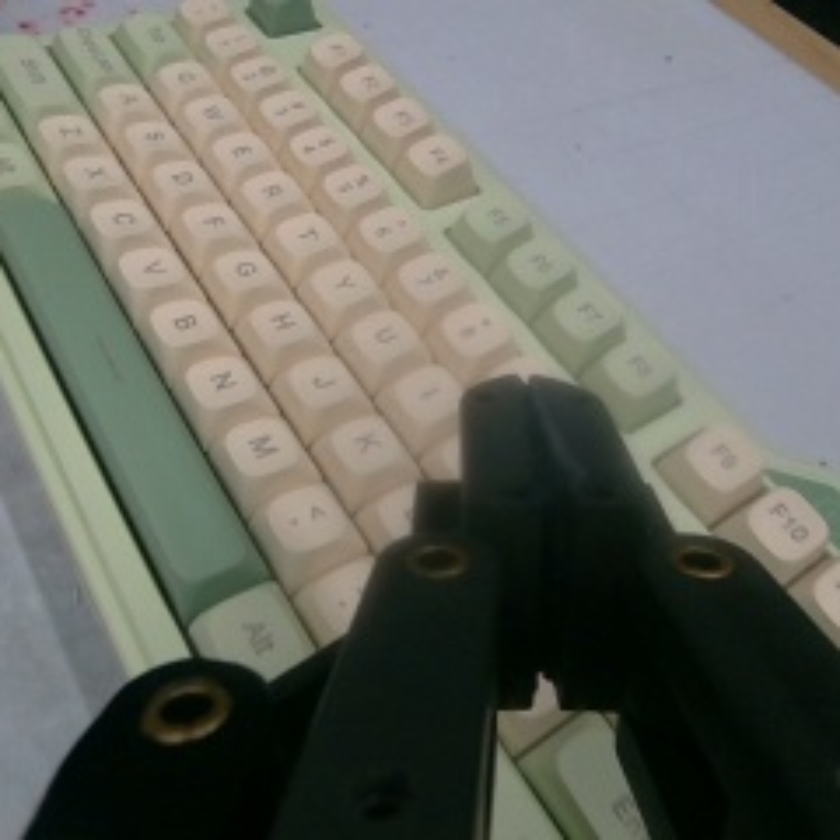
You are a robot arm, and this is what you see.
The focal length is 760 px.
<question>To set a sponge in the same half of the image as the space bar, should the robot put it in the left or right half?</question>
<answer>left</answer>
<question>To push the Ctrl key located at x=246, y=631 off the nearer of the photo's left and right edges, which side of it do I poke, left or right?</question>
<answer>right</answer>
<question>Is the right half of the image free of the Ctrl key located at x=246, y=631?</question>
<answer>yes</answer>
